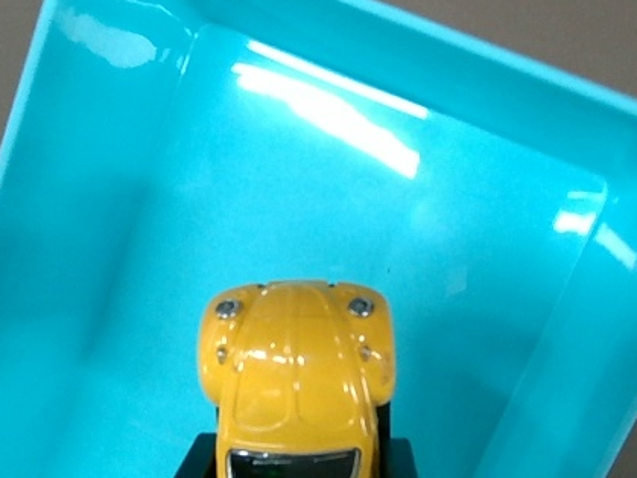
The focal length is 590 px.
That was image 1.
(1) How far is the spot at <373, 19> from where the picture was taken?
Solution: Roughly 203 mm
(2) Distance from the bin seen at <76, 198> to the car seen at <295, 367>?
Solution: Roughly 164 mm
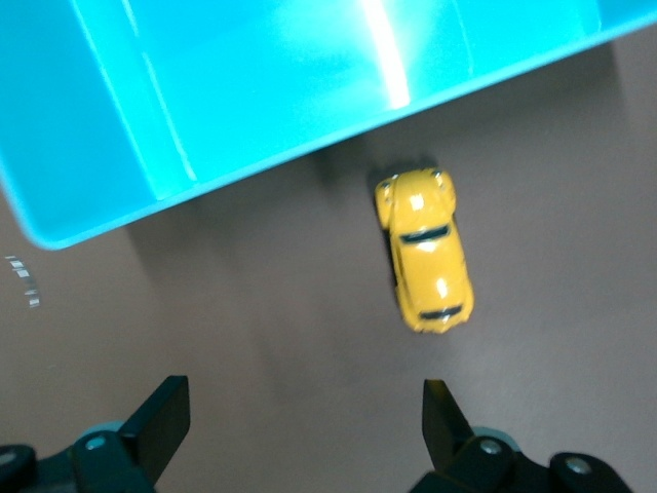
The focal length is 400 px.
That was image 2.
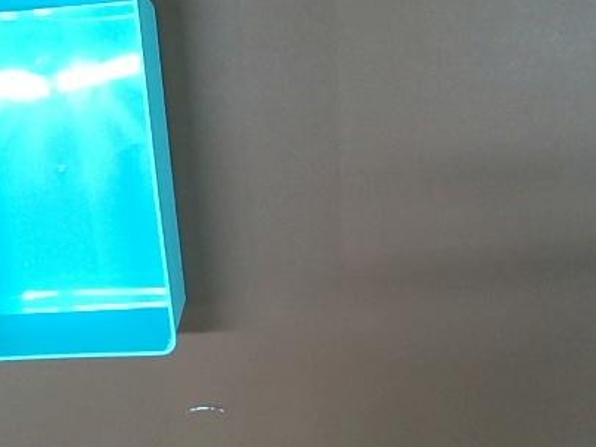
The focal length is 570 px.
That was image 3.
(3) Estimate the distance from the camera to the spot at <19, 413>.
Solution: Roughly 620 mm
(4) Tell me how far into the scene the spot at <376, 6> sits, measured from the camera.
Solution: Roughly 543 mm
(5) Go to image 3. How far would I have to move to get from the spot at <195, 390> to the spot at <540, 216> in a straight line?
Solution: Roughly 405 mm
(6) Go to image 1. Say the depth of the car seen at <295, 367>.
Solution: Roughly 130 mm
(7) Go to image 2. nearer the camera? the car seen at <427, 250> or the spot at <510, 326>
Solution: The car seen at <427, 250>
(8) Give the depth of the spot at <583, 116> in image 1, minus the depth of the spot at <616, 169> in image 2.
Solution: -36 mm
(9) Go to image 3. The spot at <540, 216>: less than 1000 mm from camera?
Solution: Yes
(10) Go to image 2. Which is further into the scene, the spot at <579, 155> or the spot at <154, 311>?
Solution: The spot at <154, 311>
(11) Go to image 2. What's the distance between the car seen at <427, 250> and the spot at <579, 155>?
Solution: Roughly 115 mm
